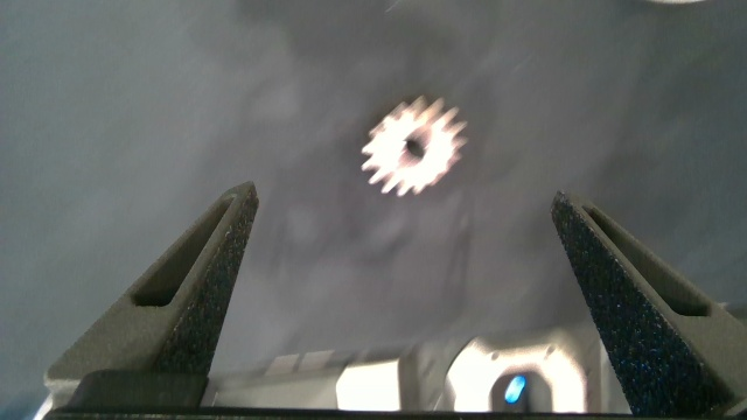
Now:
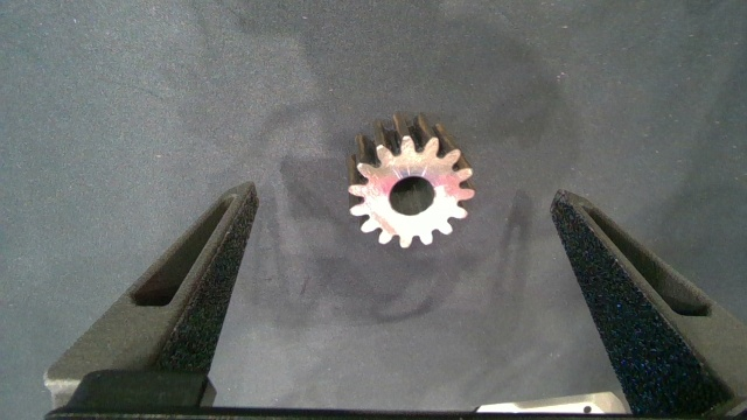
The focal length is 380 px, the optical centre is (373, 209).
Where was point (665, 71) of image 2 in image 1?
[592, 66]
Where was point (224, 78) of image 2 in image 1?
[269, 64]
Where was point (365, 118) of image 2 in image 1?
[373, 97]
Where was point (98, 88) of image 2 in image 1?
[171, 69]
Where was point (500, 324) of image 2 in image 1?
[474, 270]
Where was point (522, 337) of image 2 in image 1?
[491, 282]
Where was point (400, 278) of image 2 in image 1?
[395, 229]
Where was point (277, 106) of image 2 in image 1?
[307, 86]
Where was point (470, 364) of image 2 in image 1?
[450, 306]
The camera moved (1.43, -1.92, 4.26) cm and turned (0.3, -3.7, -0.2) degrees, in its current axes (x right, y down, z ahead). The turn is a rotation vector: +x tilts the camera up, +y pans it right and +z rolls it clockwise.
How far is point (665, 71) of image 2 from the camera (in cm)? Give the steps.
Same point in image 1: (592, 66)
Lens distortion: small
Corrected for the turn = (592, 66) rotated by (-0.3, 3.7, 0.2) degrees = (626, 63)
Parallax in x = 626 − 665 = -39 px
Pixels from centre = 626 − 373 = 253 px
Depth = (focal length × move right − pixels from centre × move ahead) / parallax = (380 × 1.43 − 253 × 4.26) / (-39) = (543.4 − 1077.78) / (-39) = -534.38 / (-39) = 13.7 cm
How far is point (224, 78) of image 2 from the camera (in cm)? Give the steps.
Same point in image 1: (269, 64)
Lens distortion: small
Corrected for the turn = (269, 64) rotated by (-0.3, 3.7, 0.2) degrees = (296, 68)
Parallax in x = 296 − 224 = 72 px
Pixels from centre = 296 − 373 = -77 px
Depth = (focal length × move right − pixels from centre × move ahead) / parallax = (380 × 1.43 − (-77) × 4.26) / 72 = (543.4 − (-328.02)) / 72 = 871.42 / 72 = 12.1 cm
